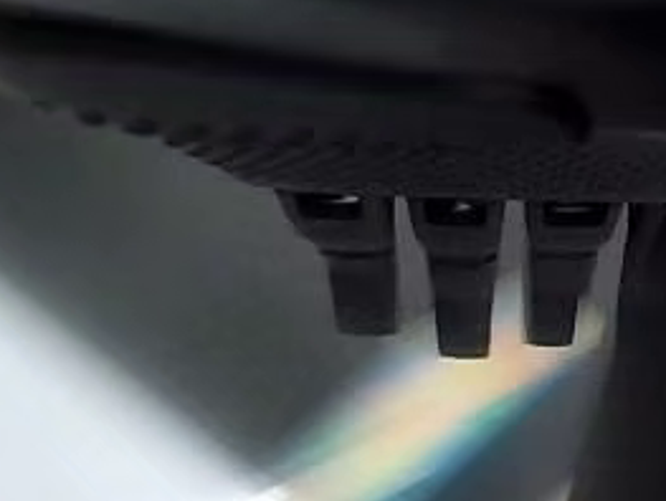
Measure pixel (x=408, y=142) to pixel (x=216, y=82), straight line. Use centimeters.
1.6

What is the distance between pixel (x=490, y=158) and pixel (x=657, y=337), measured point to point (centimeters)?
2.3

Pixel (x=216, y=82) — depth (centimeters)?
6.6

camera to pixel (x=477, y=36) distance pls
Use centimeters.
5.5

